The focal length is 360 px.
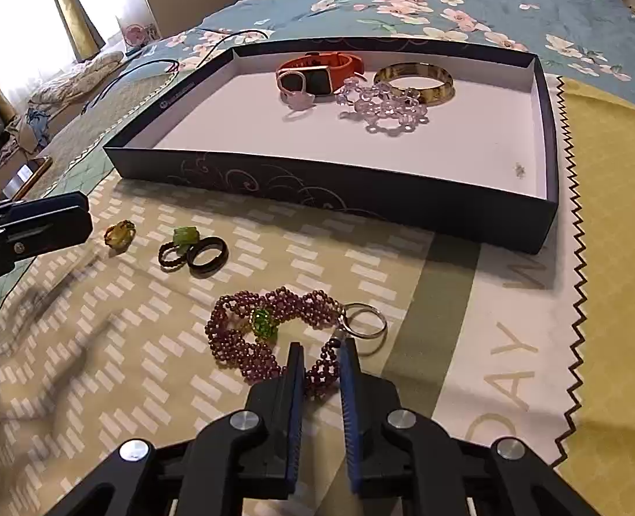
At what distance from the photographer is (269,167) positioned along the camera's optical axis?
17.2 centimetres

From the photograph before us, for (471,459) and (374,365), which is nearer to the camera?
(471,459)

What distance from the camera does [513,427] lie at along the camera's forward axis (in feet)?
0.320

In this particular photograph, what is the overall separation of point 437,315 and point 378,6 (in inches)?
26.69

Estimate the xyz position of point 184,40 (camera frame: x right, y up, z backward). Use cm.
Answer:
(-42.0, 69.2, -92.0)

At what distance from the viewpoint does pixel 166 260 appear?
0.594 feet

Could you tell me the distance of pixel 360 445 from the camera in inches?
2.76

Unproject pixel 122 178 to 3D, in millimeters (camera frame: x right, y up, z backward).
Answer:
(-159, 66, -256)

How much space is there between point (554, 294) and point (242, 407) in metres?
0.134

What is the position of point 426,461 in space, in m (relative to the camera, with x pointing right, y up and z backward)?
(0.022, -0.041, -0.062)

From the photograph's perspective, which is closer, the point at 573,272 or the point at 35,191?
the point at 573,272

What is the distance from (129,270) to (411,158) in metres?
0.174

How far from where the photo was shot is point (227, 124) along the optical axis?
0.265 m

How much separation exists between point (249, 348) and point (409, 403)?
6.7cm

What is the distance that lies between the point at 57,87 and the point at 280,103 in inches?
85.91

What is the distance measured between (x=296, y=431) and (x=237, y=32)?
1.093 metres

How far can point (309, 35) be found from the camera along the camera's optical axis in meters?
0.525

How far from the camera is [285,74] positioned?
25.3cm

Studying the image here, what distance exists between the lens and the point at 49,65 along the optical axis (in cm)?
163.3

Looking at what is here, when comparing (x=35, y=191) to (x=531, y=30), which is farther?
(x=531, y=30)

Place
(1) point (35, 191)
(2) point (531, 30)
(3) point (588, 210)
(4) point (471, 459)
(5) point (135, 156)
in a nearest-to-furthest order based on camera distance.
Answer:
1. (4) point (471, 459)
2. (3) point (588, 210)
3. (5) point (135, 156)
4. (1) point (35, 191)
5. (2) point (531, 30)

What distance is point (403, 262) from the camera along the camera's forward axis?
15.1 centimetres

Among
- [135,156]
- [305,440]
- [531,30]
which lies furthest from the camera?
[531,30]
